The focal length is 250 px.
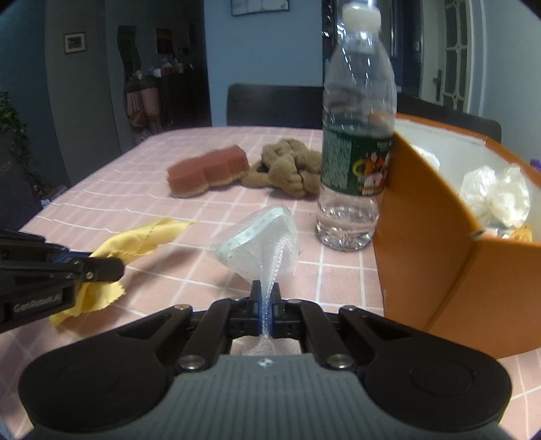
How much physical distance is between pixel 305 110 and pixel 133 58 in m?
2.800

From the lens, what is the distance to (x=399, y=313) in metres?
0.150

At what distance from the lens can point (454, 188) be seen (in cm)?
32.9

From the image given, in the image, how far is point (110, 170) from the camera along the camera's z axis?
1.545 feet

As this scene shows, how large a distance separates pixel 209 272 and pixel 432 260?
182 millimetres

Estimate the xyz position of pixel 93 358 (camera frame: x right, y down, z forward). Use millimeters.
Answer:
(-45, 34, 48)

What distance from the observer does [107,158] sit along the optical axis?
2239 mm

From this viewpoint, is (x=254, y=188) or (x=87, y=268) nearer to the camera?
(x=87, y=268)

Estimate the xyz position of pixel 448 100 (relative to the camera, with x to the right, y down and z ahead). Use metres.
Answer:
(1.272, -0.894, 1.272)

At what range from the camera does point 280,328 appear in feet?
0.302

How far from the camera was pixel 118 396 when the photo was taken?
0.131 feet

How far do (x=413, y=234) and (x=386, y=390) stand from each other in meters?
0.127

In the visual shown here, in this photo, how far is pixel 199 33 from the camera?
3.179 metres

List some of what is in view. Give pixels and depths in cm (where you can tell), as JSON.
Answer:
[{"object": "white mesh bag", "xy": [260, 233]}, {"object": "tall water bottle", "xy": [355, 142]}, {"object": "orange box", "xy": [436, 243], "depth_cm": 11.2}]

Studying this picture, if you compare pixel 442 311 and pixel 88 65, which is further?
pixel 88 65

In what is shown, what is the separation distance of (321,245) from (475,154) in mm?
306

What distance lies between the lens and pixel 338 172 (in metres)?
0.201
